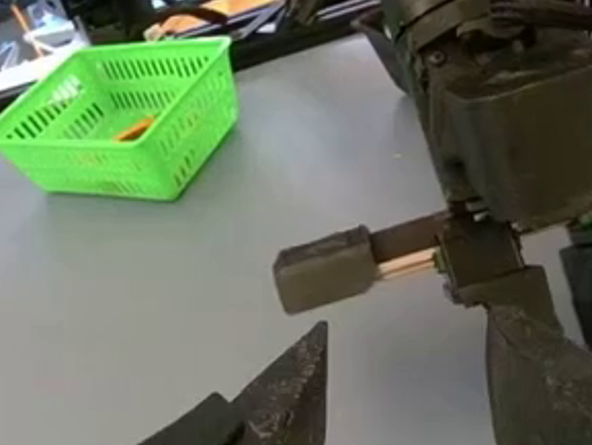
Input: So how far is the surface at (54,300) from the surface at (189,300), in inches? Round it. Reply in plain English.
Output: As the crow flies, the surface at (54,300) to the surface at (189,300) is 4 in.
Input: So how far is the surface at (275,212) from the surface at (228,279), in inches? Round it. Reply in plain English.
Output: As the crow flies, the surface at (275,212) to the surface at (228,279) is 2 in.
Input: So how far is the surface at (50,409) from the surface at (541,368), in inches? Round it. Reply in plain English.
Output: As the crow flies, the surface at (50,409) to the surface at (541,368) is 12 in.
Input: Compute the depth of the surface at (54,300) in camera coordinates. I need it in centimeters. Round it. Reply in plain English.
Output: The surface at (54,300) lies at roughly 39 cm from the camera.
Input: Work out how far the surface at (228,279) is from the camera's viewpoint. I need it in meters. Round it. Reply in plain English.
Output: The estimated depth of the surface at (228,279) from the camera is 0.35 m.
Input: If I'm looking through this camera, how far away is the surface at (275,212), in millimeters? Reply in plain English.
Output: Measured from the camera, the surface at (275,212) is 382 mm away.
